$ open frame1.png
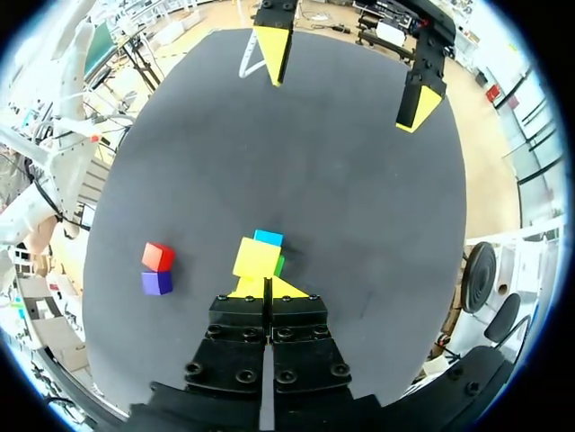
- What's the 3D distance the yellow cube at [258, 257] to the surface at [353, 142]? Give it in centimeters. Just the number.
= 21.4
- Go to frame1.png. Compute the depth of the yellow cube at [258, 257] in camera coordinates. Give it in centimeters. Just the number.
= 13.8
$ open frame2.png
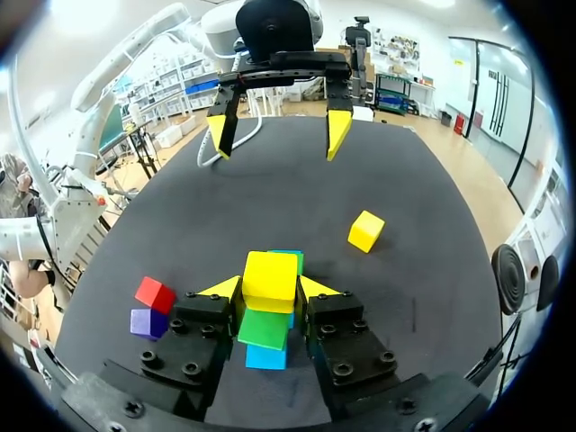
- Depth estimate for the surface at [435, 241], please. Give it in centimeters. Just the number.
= 19.0
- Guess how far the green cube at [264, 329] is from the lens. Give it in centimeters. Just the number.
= 10.6
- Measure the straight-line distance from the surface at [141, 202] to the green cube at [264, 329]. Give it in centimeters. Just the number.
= 34.9
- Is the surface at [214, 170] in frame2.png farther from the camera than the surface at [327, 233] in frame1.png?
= Yes.
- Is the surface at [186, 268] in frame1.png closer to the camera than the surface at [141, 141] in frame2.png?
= Yes.
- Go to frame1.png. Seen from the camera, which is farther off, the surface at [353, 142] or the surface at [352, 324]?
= surface at [353, 142]
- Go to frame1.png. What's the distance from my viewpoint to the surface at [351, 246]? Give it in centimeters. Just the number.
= 22.0
